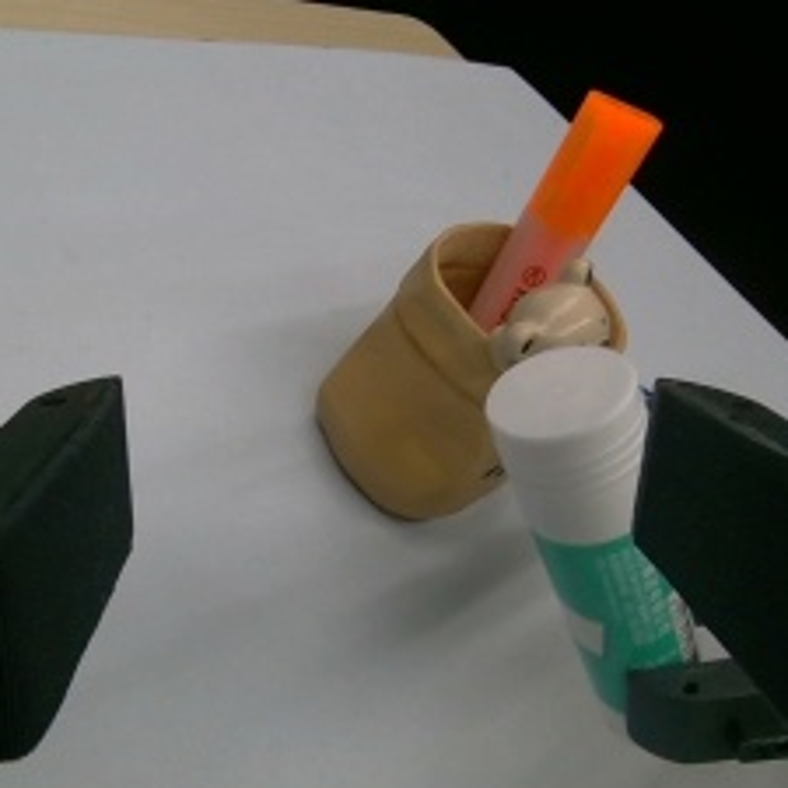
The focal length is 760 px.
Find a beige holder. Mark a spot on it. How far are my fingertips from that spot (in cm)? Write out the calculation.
Where the fingertips would meet: pixel (405, 463), depth ~ 11.2 cm
Beige holder: pixel (401, 397), depth ~ 23.7 cm
Ahead = object depth - fingertip depth = 23.7 - 11.2 = 12.5 cm
Right of the fingertips ~ 1.1 cm
Down from the fingertips ~ -1.3 cm
Distance = sqrt(ahead**2 + right**2 + down**2) = sqrt(12.5**2 + 1.1**2 + (-1.3)**2) = 12.6 cm
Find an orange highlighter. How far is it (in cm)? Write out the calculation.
Pixel: (611, 131)
Edge pixels: (531, 202), (592, 236)
Apparent span = sqrt((592 - 531)**2 + (236 - 202)**2) = 70 px
Actual span ~ 2.2 cm
Distance from the camera = focal length * actual span / apparent span = 760 * 2.2 / 70 = 23.9 cm
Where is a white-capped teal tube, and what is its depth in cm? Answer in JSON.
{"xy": [565, 401], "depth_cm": 13.0}
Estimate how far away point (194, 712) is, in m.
0.195
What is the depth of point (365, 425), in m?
0.248
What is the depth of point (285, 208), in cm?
34.8
